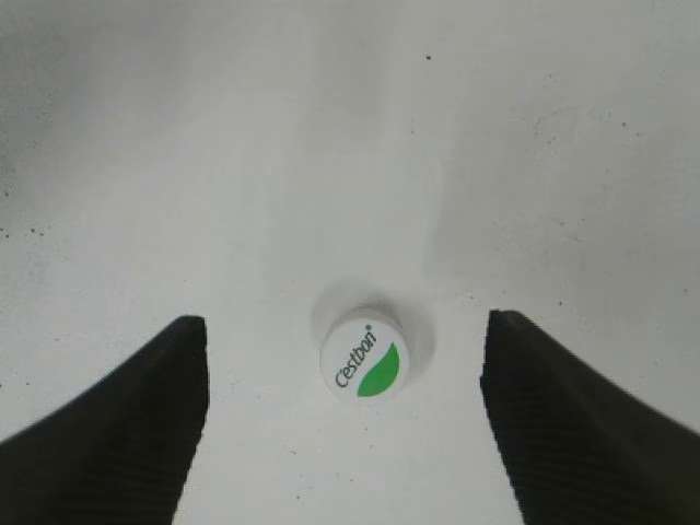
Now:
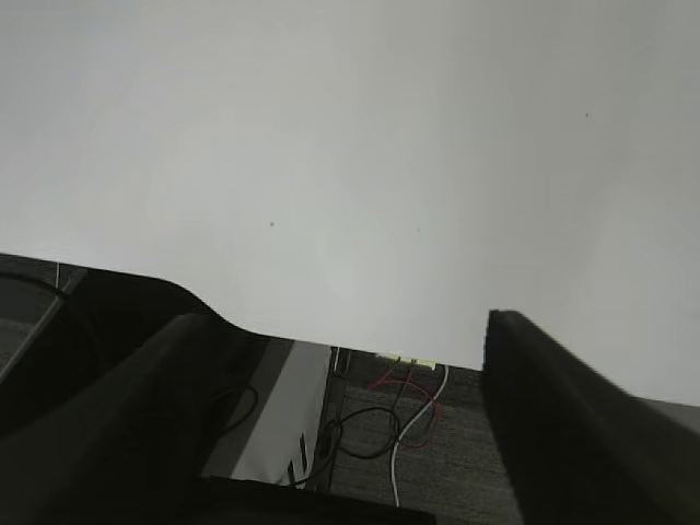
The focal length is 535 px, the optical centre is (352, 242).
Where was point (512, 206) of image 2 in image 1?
out of view
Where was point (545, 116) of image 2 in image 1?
out of view
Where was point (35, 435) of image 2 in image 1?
on the gripper
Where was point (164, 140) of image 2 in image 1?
out of view
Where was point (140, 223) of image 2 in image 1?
out of view
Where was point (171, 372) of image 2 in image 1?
on the gripper
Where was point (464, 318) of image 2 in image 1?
out of view
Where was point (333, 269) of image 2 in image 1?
out of view
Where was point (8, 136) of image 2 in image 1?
out of view
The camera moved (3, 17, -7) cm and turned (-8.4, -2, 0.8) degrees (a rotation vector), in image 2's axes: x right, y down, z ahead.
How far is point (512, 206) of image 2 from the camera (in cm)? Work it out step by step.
Same point in image 1: out of view, so can't triangulate
Estimated depth ~ 28.7 cm
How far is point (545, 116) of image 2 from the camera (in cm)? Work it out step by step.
Same point in image 1: out of view, so can't triangulate
Estimated depth ~ 27.5 cm
